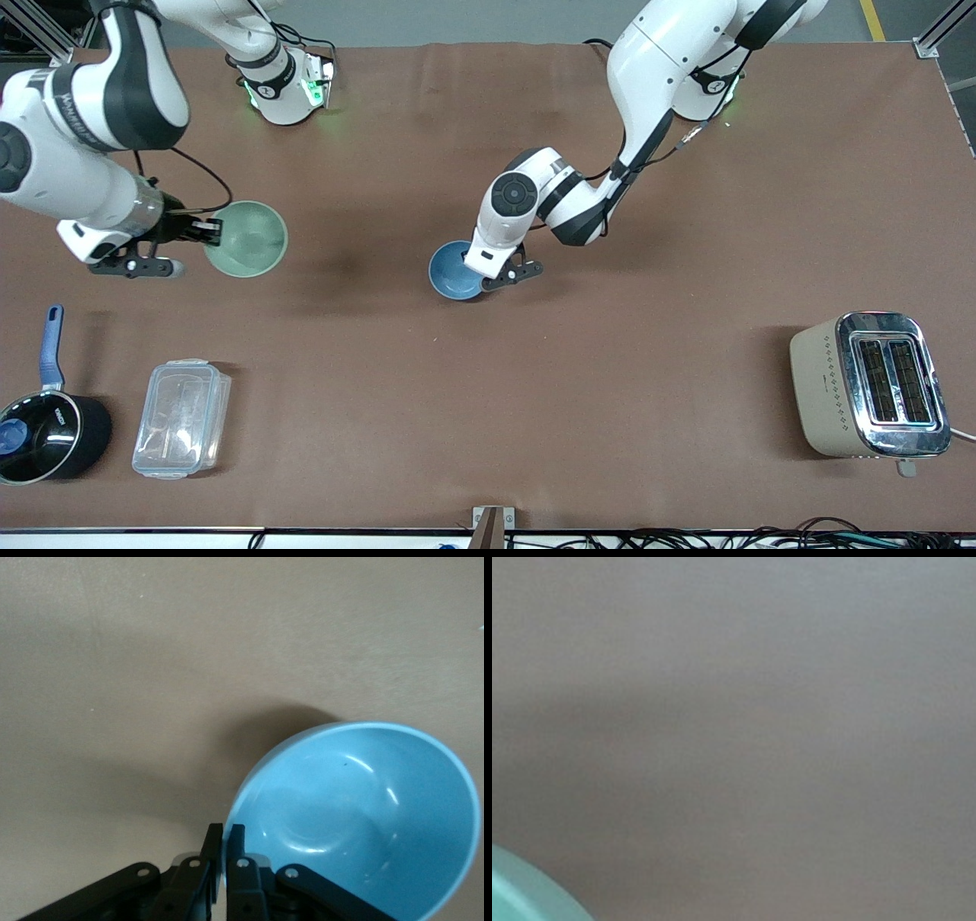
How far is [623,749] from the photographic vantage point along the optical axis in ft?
1.32

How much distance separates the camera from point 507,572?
1.271 ft

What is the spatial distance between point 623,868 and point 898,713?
18.5 centimetres

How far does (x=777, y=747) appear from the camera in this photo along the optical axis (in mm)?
405

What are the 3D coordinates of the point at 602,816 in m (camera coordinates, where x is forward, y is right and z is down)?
(0.410, -0.079, 0.046)

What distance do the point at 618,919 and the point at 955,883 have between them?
0.21 metres

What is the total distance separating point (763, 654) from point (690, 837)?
0.11m

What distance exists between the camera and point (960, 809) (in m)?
0.41

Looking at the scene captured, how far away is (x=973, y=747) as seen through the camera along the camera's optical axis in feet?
1.34

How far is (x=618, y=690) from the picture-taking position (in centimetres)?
39.8

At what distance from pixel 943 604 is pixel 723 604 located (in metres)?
0.12

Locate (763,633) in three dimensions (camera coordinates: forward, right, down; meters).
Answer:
(0.395, 0.016, -0.057)

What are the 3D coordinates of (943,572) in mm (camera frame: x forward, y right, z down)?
(392, 112, -88)

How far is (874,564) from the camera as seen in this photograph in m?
0.39

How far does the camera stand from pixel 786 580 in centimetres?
39.1

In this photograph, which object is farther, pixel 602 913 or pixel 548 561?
pixel 602 913

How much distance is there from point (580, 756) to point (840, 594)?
6.77 inches

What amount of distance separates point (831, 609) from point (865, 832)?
0.13 m

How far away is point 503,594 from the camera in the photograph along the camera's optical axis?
389 millimetres
